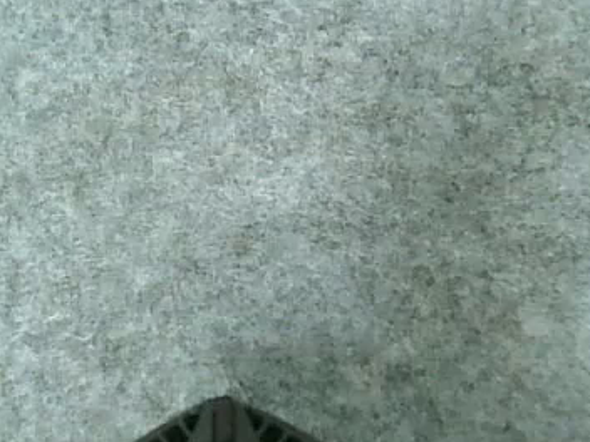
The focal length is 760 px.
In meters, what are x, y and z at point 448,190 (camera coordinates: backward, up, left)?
(-0.169, 0.007, -0.034)

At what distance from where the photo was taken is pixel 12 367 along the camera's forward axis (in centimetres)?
15.6

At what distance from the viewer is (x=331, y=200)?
16.9 centimetres

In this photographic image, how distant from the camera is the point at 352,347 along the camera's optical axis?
6.16 inches

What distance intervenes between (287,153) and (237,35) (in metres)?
0.033

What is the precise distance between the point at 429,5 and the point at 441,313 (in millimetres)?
75

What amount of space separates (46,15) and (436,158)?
0.328 feet

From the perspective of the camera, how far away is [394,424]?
0.494 feet

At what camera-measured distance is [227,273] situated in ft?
0.535

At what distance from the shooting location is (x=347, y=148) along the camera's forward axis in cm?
17.3

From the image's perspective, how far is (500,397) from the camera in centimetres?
15.2

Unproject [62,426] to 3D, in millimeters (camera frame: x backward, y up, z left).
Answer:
(-152, -42, 48)

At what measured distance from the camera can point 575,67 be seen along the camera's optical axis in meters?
0.179

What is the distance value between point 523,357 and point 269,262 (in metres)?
0.057

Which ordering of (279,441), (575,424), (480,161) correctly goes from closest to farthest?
(279,441)
(575,424)
(480,161)

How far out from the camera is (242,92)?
0.179 meters

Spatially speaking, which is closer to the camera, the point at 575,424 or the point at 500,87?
the point at 575,424

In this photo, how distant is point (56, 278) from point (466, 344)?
0.089 meters

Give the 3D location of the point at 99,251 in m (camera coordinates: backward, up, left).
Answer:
(-0.165, -0.007, 0.043)

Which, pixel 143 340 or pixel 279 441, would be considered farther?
pixel 143 340

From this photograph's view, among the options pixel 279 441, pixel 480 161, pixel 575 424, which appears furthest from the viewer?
pixel 480 161

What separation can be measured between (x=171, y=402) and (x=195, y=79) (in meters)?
0.076

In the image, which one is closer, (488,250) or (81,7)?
(488,250)
